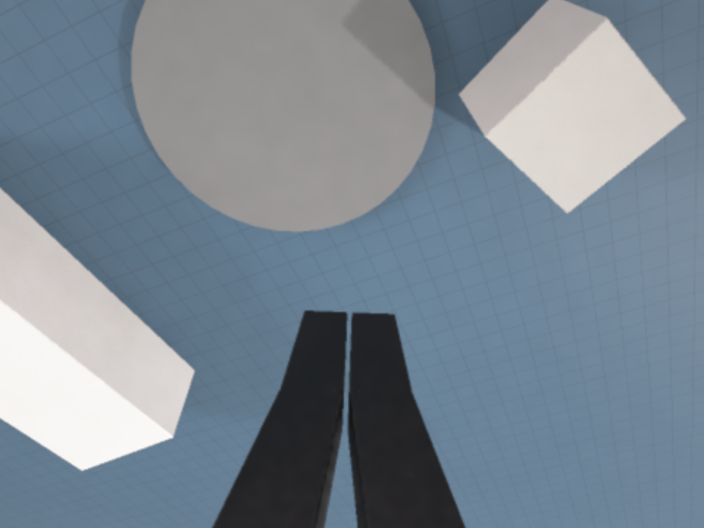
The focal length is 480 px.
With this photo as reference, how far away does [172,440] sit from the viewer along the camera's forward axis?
28.5 cm

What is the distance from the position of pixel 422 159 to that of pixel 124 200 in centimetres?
11.8

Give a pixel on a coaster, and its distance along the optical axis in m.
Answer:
[284, 96], 0.164 m

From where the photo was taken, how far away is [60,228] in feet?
0.65

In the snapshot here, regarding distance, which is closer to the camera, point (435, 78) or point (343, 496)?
point (435, 78)

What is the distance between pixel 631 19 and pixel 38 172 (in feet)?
0.71

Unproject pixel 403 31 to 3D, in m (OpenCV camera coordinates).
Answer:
(0.016, -0.073, 0.153)

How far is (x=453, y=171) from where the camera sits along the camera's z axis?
0.608 feet

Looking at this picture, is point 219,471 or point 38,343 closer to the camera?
point 38,343

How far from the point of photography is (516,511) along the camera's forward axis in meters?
0.34

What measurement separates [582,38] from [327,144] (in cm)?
8.6

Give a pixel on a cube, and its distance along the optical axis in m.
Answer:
[569, 102], 0.131 m

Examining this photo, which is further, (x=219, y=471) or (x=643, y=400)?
(x=219, y=471)

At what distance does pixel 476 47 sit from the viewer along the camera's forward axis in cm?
15.9

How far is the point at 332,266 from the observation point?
0.694ft

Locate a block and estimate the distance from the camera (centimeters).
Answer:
(65, 346), 18.6 centimeters

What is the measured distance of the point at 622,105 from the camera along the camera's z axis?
132 millimetres

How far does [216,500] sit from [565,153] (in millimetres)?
307

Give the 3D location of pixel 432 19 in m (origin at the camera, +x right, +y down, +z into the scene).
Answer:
(0.026, -0.078, 0.154)

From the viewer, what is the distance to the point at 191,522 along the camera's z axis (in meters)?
0.34
